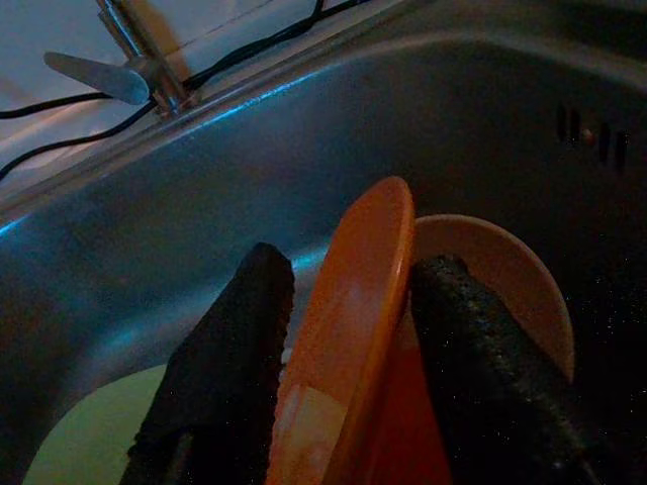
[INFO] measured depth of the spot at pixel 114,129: 38.7 cm.
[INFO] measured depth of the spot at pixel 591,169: 19.0 cm.
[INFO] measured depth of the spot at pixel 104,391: 37.4 cm.
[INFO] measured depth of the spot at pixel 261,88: 32.0 cm.
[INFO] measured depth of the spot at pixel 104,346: 39.5 cm.
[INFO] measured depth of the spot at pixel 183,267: 39.0 cm.
